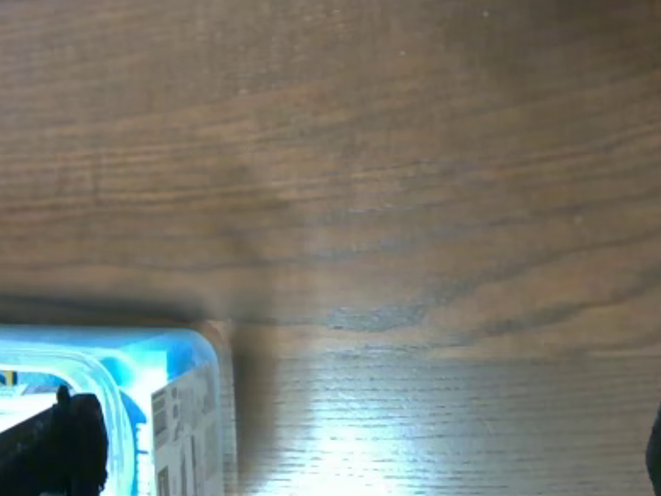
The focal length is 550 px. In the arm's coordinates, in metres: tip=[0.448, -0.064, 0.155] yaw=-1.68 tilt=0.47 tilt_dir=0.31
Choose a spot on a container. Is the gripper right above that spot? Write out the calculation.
Container: at (118, 364)
Spot straight below the gripper: (448, 315)
Error right in the picture ~ -0.126 m
Error up in the picture ~ -0.016 m
Picture right, in the arm's axes = (cos(yaw), sin(yaw)) = (cos(-1.68), sin(-1.68)) = (-0.109, -0.994)
Picture up, in the arm's axes = (-sin(yaw), cos(yaw)) = (0.994, -0.109)
Move = error right * picture right + error up * picture up = -0.126 * (-0.109, -0.994) + (-0.016) * (0.994, -0.109) = (-0.002, 0.127) m
Target = tip + move = (0.448, -0.064) + (-0.002, 0.127) = (0.446, 0.063) m
Length of the move = sqrt((-0.002)**2 + 0.127**2) = 0.127 m
Lined up (within 0.02 m)? 0.127 >= 0.02, so no
